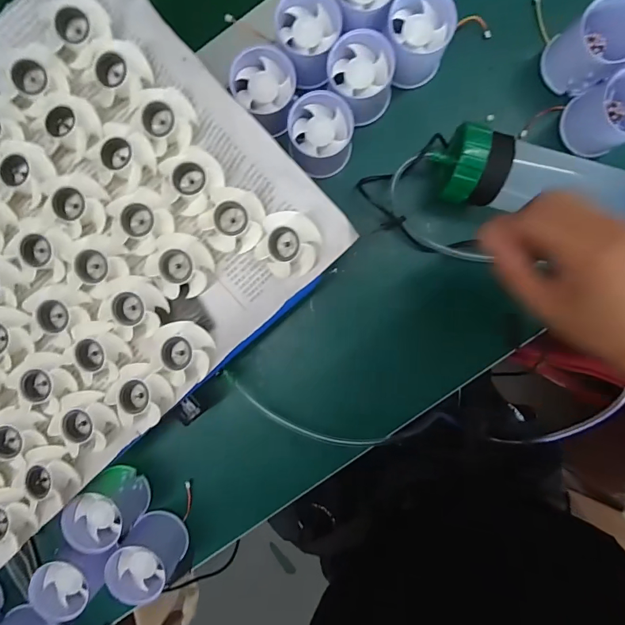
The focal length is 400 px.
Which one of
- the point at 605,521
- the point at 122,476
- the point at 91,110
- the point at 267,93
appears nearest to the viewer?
the point at 91,110

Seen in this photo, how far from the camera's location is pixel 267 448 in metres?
0.411

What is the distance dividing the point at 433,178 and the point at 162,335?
0.263 metres

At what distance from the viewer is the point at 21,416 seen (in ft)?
0.940

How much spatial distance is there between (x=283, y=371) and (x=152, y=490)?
17.0 centimetres

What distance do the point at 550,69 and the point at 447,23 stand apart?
108 millimetres

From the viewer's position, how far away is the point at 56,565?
0.353 metres

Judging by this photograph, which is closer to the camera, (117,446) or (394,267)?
(117,446)

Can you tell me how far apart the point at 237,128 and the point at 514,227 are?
19.1 cm

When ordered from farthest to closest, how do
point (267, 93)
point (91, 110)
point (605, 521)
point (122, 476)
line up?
point (605, 521) → point (122, 476) → point (267, 93) → point (91, 110)

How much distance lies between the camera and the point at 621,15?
313 mm

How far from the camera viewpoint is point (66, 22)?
0.875 feet

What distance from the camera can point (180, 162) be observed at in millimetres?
268

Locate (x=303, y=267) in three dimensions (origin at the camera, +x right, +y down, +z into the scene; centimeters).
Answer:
(-0.6, -3.1, 27.7)

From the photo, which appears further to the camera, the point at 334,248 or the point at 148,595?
the point at 148,595

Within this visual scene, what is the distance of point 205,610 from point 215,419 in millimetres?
1343

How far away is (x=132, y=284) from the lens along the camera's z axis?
11.08 inches

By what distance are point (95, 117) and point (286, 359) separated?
243 millimetres

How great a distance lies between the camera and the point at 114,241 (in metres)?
0.279

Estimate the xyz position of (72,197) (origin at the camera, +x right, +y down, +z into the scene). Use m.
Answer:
(-0.166, -0.080, 0.276)

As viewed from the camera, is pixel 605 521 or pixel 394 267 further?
pixel 605 521

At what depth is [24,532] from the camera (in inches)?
11.42

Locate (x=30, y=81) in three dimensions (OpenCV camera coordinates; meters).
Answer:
(-0.193, -0.158, 0.273)
